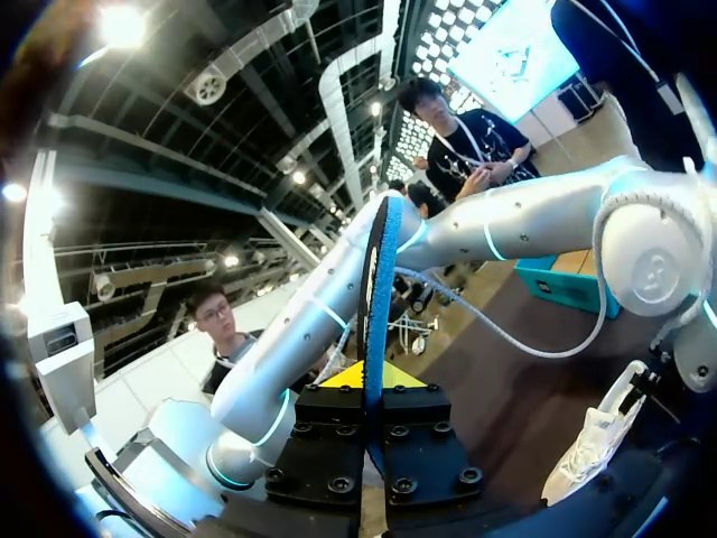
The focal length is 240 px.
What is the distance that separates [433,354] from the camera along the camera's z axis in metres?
2.409

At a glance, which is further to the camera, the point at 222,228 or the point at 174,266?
the point at 222,228

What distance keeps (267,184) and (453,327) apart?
605.3cm

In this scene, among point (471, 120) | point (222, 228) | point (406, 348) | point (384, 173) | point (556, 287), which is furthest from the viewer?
point (384, 173)

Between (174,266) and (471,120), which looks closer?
(471,120)

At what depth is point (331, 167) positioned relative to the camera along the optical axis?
22.680 feet

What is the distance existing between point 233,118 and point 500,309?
5.034 meters

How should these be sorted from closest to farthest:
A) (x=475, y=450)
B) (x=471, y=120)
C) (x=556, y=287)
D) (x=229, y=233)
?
(x=475, y=450)
(x=556, y=287)
(x=471, y=120)
(x=229, y=233)

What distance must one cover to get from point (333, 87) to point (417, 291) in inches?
175.90

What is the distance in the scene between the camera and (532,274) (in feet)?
1.952

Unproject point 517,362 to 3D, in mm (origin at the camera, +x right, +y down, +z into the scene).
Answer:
(415, 253, 562)

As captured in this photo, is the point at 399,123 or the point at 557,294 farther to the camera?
the point at 399,123

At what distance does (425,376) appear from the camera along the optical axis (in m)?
0.903

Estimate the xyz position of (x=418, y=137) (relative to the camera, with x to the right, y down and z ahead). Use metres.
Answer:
(1.363, -4.254, 6.294)

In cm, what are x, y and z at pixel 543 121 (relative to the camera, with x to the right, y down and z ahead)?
(383.3, -347.7, 341.8)

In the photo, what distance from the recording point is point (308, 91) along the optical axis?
3840 millimetres

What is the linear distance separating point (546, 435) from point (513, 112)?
183.7cm

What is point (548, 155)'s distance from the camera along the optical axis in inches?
133.87

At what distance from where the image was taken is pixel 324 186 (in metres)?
7.173

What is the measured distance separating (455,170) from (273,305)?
5147mm

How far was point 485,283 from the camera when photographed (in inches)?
101.79

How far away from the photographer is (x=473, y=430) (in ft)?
1.628

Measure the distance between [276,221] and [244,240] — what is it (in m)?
1.101
